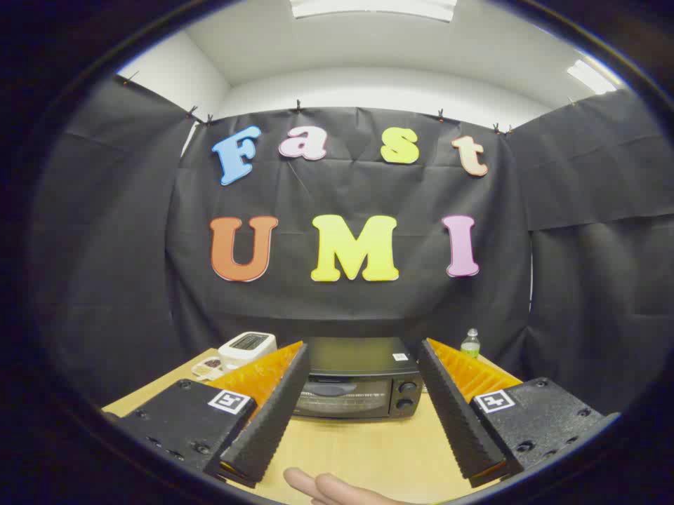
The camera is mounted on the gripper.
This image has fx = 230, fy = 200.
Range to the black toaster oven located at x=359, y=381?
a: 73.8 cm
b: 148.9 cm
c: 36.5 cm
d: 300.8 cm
c
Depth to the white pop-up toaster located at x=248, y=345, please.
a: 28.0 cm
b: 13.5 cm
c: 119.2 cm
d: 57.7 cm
d
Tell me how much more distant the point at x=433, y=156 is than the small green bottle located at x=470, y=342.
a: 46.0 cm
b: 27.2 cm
a
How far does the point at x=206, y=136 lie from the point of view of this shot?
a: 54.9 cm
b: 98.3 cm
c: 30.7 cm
b
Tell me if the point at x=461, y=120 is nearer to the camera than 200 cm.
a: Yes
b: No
a
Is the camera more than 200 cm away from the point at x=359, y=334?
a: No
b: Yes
a
